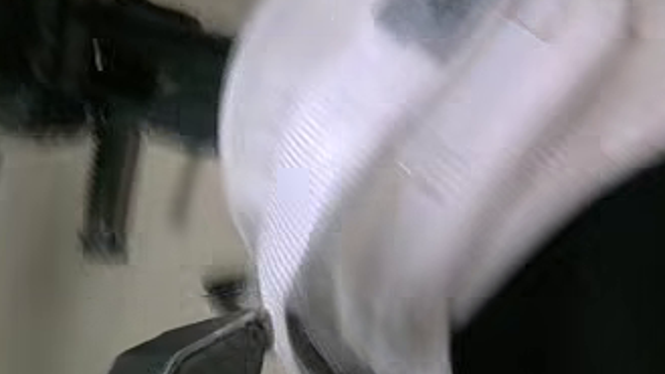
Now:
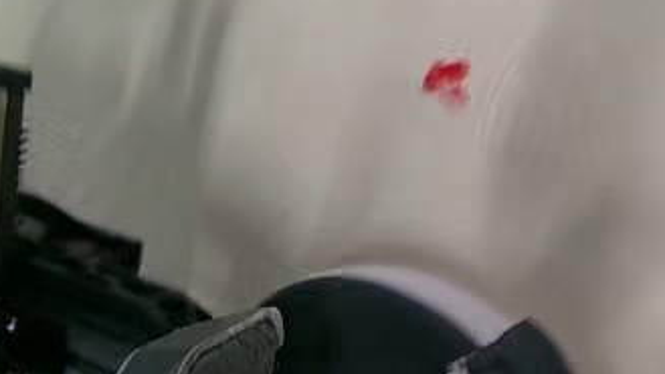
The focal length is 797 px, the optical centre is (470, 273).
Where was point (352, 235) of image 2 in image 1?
hidden
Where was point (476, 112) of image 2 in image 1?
out of view
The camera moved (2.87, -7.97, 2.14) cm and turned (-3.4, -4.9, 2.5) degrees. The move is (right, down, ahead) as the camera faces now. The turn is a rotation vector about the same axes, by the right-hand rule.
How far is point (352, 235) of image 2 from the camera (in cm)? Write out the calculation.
Match in image 1: hidden, so can't triangulate
Estimated depth ≈ 20.2 cm
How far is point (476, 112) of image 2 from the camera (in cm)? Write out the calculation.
Match in image 1: out of view, so can't triangulate
Estimated depth ≈ 17.7 cm
